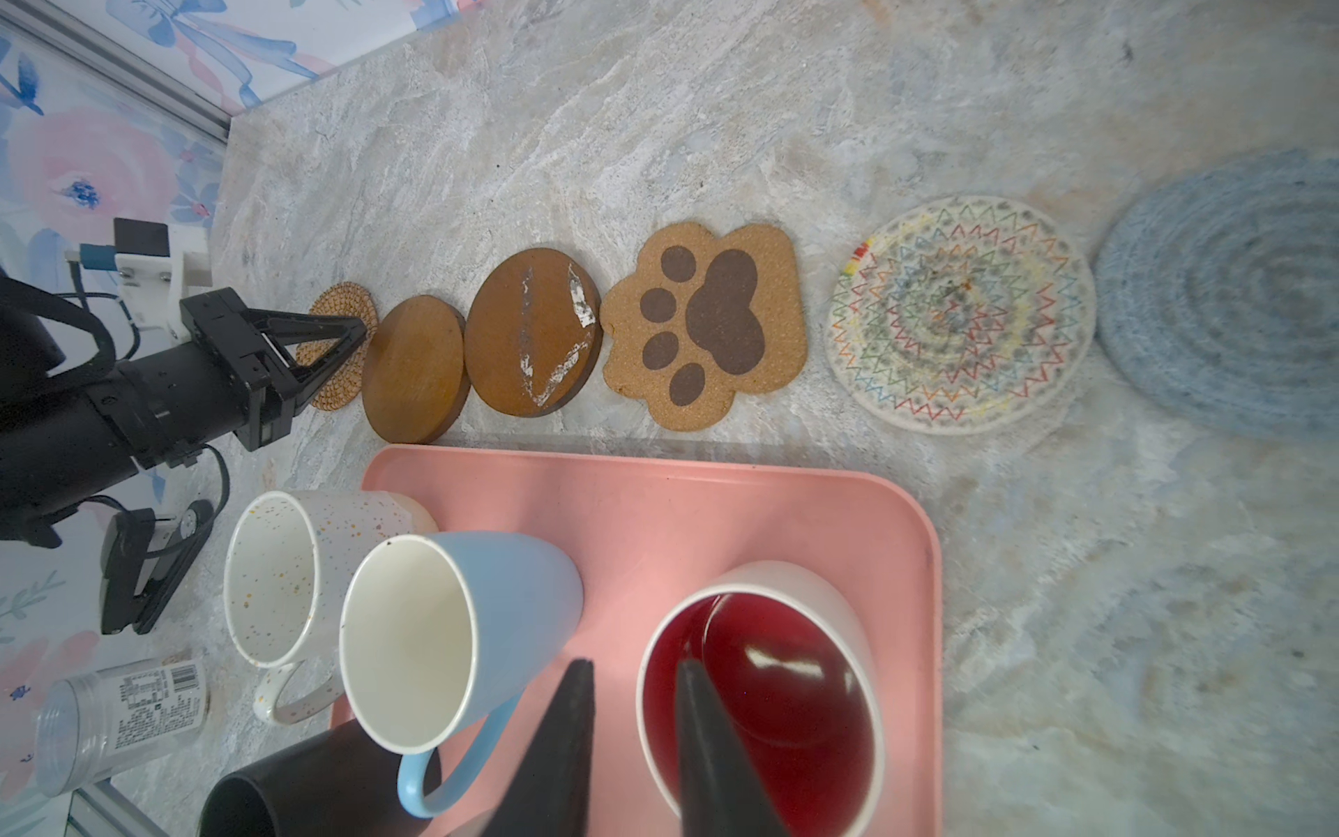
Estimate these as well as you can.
The straight-line distance between the red-lined white ceramic mug at pixel 768,695 and the pink tray at pixel 652,506 is 10.6 centimetres.
The straight-line distance between the speckled cream mug at pixel 289,572 and the light blue mug at pixel 507,579 is 19.2 centimetres.
The straight-line distance between the plain brown coaster at pixel 413,370 and the cream coaster at pixel 961,312 is 35.8 centimetres.
The straight-line distance between the white-streaked brown coaster at pixel 532,330 and the cork paw coaster at pixel 706,323 is 12.3 centimetres.
Out of the cream coaster at pixel 961,312 and the speckled cream mug at pixel 289,572, closest to the camera is the cream coaster.
Width-wise, the cork paw coaster at pixel 706,323 comes in at 12.1 centimetres.
Between the light blue mug at pixel 507,579 and the white-streaked brown coaster at pixel 532,330, the one closer to the camera is the light blue mug.
